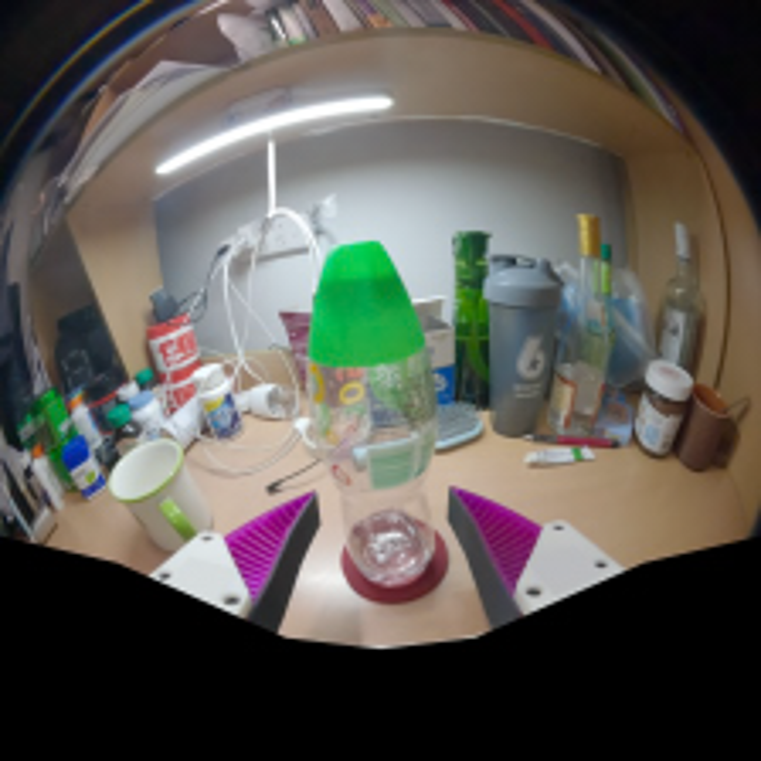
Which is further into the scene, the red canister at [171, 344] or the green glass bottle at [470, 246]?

red canister

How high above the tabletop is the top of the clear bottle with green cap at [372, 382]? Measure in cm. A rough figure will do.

23

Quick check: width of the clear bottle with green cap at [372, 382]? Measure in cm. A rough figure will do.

5

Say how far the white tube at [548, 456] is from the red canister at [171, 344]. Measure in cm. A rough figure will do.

60

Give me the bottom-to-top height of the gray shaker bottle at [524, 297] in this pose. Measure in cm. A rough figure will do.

21

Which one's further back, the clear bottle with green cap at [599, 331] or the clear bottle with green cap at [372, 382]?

clear bottle with green cap at [599, 331]

